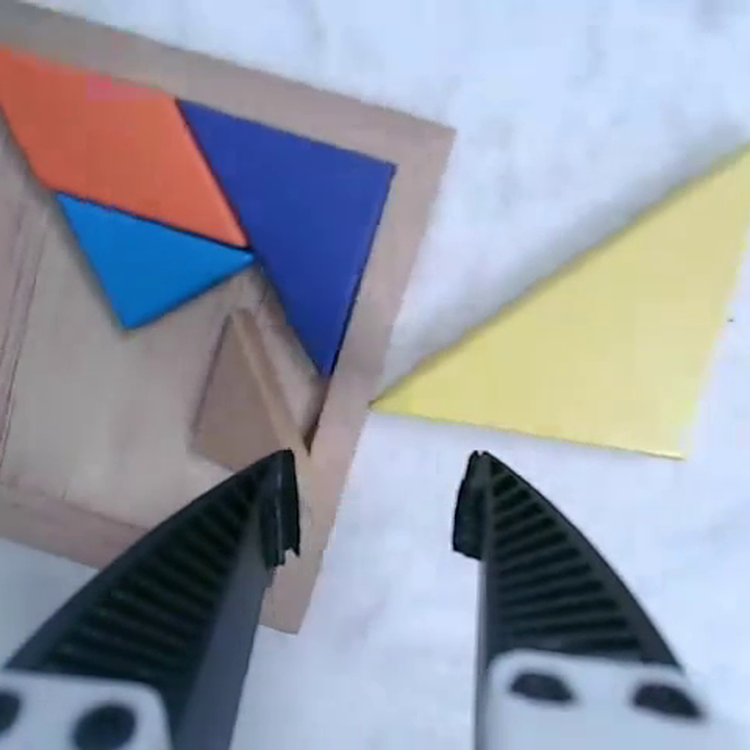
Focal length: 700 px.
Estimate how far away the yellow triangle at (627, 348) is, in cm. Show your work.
Real size ~ 4.6 cm
Edges: (569, 262), (690, 439)
Apparent size = sqrt((690 - 569)**2 + (439 - 262)**2) = 214 px
Depth = focal length * real size / apparent size = 700 * 4.6 / 214 = 15.0 cm
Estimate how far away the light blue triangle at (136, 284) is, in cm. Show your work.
Real size ~ 2.5 cm
Edges: (123, 327), (155, 224)
Apparent size = sqrt((155 - 123)**2 + (327 - 224)**2) = 108 px
Depth = focal length * real size / apparent size = 700 * 2.5 / 108 = 16.2 cm
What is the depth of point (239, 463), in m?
0.172
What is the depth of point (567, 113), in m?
0.144
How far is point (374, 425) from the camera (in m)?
0.165
